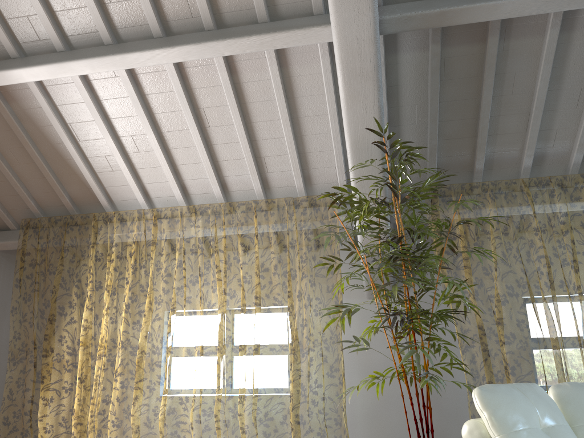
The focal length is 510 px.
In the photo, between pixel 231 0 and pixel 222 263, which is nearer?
pixel 231 0

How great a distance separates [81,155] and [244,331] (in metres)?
14.9

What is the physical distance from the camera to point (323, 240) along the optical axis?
1243cm

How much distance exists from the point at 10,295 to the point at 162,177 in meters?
2.59

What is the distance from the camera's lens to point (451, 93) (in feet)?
14.0

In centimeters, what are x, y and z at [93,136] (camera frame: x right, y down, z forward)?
(-191, -80, 486)

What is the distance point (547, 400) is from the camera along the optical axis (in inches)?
88.9

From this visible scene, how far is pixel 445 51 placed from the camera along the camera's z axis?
399cm

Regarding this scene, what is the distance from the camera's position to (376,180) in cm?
425

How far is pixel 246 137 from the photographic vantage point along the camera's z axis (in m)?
4.67

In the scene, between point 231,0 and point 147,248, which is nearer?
point 231,0

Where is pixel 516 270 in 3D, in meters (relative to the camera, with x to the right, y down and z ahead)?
(4.41, 1.00, 9.91)

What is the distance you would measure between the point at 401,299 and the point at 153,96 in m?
2.75

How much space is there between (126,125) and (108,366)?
10797 mm

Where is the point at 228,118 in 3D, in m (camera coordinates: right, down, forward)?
(-0.58, -0.91, 4.61)

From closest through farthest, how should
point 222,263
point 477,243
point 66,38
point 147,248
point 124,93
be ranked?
1. point 66,38
2. point 124,93
3. point 477,243
4. point 222,263
5. point 147,248

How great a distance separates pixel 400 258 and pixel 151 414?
11.3 meters

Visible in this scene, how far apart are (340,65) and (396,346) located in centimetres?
195

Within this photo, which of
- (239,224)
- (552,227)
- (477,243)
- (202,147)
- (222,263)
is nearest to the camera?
(202,147)

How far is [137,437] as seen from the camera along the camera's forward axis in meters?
19.3

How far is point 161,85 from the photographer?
173 inches

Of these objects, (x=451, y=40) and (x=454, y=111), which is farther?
(x=454, y=111)

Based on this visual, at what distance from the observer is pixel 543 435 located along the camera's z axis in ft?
6.81
